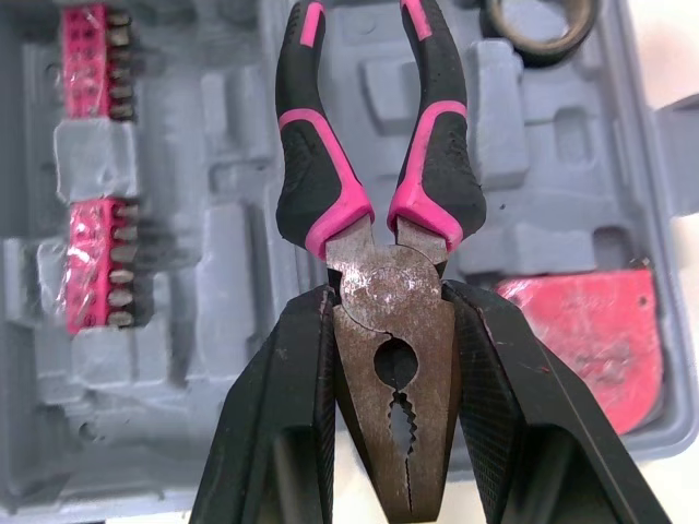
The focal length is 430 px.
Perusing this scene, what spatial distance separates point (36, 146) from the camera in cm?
17.4

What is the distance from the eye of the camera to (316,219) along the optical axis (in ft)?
0.31

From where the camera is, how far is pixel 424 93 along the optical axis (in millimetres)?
109

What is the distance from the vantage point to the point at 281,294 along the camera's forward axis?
152 mm

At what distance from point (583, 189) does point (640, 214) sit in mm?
21

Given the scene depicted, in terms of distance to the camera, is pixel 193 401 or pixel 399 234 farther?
pixel 193 401

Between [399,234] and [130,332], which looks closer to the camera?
[399,234]

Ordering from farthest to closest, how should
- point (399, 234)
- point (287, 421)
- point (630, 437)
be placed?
1. point (630, 437)
2. point (399, 234)
3. point (287, 421)

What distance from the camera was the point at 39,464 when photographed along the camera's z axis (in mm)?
152

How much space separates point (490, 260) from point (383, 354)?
0.09 m

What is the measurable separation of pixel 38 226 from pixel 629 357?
0.22m

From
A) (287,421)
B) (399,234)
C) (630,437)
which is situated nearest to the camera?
(287,421)

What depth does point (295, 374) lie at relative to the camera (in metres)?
0.06

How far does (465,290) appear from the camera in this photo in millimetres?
88

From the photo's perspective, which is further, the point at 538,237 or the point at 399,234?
the point at 538,237

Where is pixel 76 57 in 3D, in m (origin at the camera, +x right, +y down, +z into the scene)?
(-0.106, -0.080, 0.166)

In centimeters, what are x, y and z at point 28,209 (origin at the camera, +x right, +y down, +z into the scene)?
(-12.7, -2.1, 16.8)

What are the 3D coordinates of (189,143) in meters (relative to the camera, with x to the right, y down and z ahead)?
(-0.064, -0.047, 0.171)

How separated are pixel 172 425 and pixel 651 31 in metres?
0.25

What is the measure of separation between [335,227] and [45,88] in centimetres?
16.2

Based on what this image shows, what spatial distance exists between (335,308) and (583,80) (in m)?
0.15

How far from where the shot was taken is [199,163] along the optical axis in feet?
0.56

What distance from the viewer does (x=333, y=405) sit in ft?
0.25
